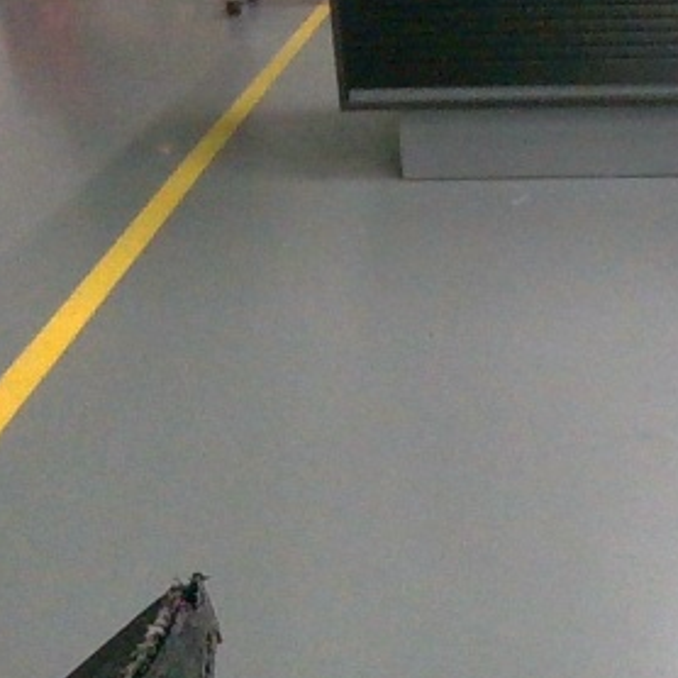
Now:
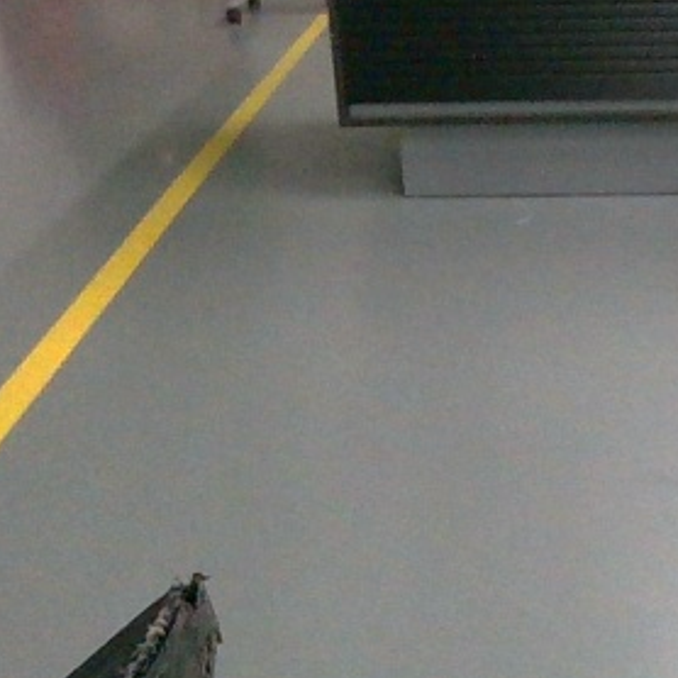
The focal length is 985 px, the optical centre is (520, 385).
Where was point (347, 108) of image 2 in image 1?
[347, 94]
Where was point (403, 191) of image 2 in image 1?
[402, 174]
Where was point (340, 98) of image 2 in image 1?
[340, 85]
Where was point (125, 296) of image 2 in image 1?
[134, 273]
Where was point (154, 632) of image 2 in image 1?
on the gripper
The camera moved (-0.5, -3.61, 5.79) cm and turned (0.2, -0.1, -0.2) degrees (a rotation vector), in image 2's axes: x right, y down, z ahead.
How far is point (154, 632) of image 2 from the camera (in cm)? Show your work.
In image 1: it moves with the camera, so can't triangulate
Depth ≈ 8.7 cm
